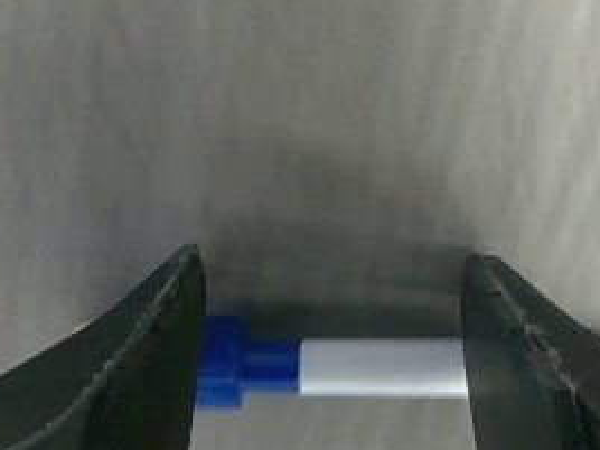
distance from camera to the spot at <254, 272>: 0.16 m
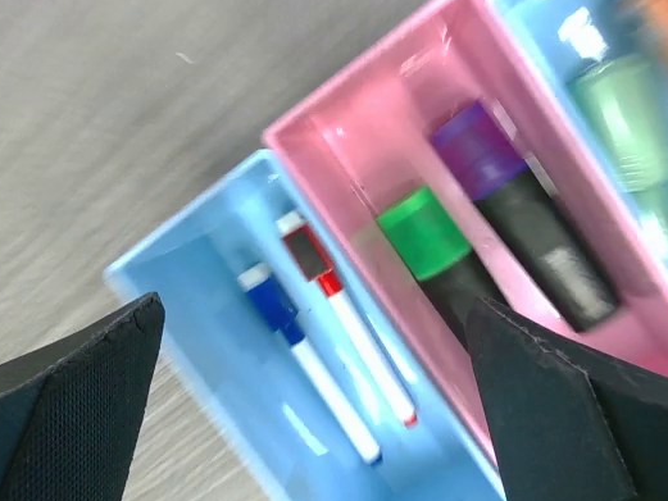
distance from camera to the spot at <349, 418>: 0.25 m
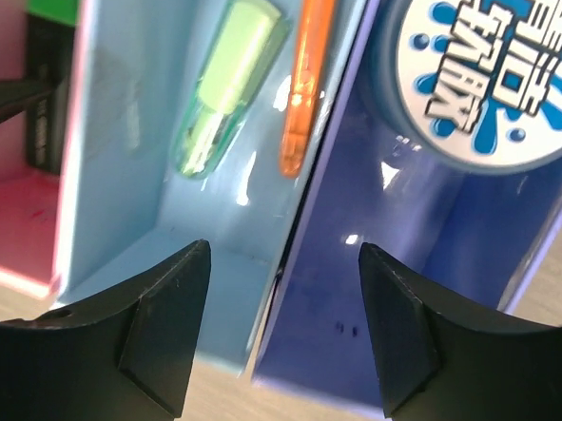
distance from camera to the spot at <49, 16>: 0.17 m
